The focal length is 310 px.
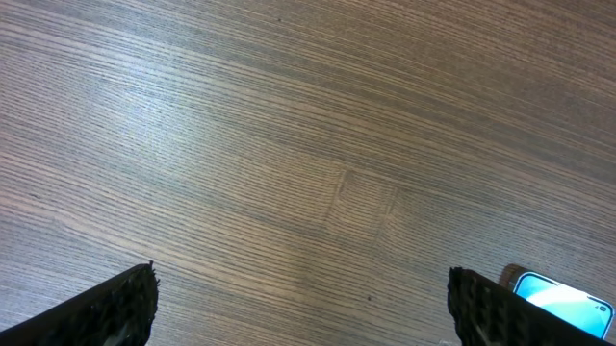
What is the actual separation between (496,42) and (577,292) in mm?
179

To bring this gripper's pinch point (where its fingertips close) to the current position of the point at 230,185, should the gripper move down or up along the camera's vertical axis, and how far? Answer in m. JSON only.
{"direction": "up", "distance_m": 0.026}

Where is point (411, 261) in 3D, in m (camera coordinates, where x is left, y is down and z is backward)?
(-0.070, 0.060, -0.211)

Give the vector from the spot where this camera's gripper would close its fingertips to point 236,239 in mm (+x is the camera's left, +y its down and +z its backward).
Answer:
(46, 9, -109)

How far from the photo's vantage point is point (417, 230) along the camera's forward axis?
0.691 ft

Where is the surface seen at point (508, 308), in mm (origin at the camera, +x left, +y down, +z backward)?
(-46, 31, -71)

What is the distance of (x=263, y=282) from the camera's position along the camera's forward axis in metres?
0.206

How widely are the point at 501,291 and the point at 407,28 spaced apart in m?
0.182

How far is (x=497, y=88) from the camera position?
0.210 m

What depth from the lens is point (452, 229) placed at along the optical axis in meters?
0.212

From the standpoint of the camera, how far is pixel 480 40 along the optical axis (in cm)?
20.9

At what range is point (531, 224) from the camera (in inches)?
8.45

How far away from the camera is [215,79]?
0.201 metres

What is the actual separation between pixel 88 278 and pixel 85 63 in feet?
0.453

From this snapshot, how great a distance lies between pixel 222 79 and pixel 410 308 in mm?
198

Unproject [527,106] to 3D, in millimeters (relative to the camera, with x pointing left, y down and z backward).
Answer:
(-151, -47, -212)

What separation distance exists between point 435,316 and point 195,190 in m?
0.183

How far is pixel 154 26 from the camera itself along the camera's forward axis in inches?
7.80

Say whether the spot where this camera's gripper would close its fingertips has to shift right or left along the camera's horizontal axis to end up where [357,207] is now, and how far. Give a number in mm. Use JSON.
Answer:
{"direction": "right", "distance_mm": 34}

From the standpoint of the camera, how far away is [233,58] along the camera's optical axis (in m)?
0.201

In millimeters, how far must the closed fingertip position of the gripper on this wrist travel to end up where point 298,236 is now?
112

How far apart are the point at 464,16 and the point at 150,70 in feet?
0.689
